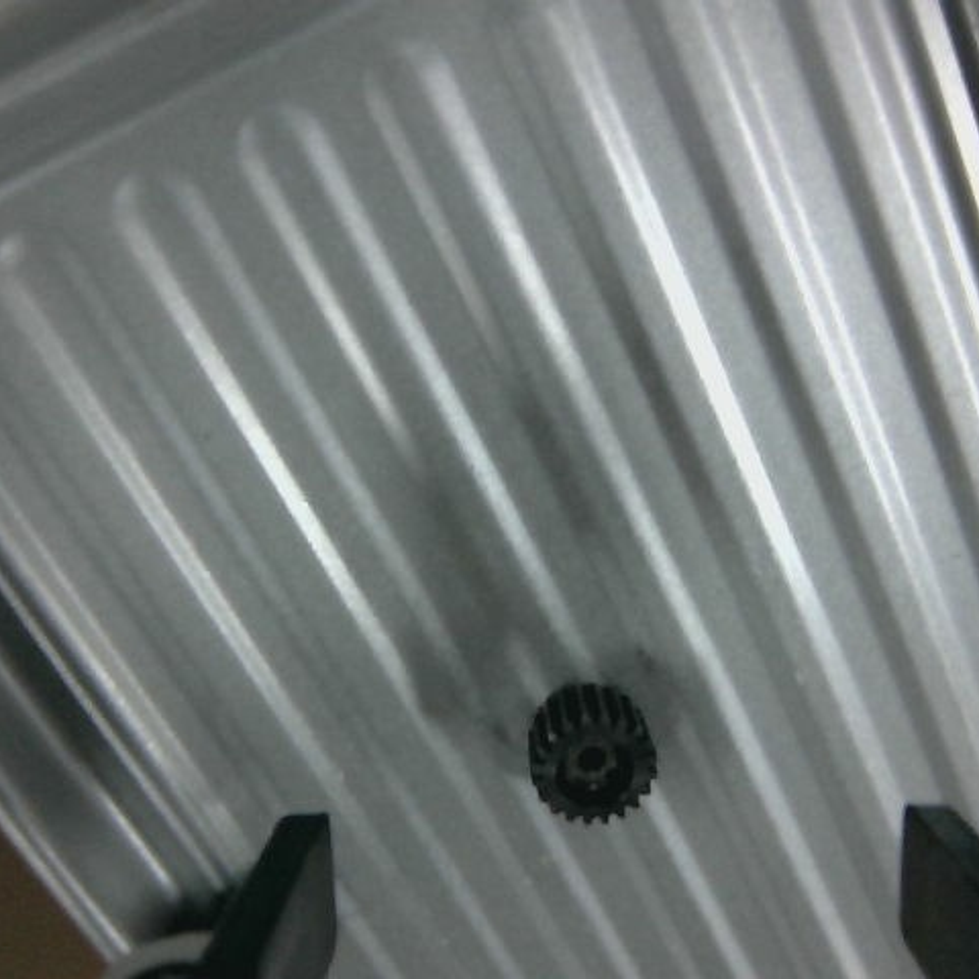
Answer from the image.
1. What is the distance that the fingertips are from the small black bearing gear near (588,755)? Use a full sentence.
The gap between the jaw tips and the small black bearing gear near (588,755) is about 0.5 inches.
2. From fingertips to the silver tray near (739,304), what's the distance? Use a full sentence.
The silver tray near (739,304) lies roughly 3.5 inches from the fingertips.
